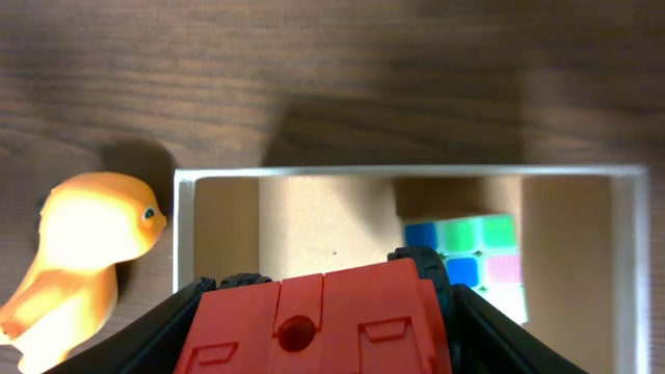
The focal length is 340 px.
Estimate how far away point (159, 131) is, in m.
0.262
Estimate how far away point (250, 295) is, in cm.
7.5
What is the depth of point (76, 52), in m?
0.273
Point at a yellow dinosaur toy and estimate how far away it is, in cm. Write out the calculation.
Position in the image: (102, 223)
Endpoints: (19, 350), (128, 177)
Apparent size = sqrt((128 - 19)^2 + (350 - 177)^2) = 204 px
Actual size ≈ 12.5 cm
Distance = focal length * actual size / apparent size = 340 * 12.5 / 204 = 20.8 cm
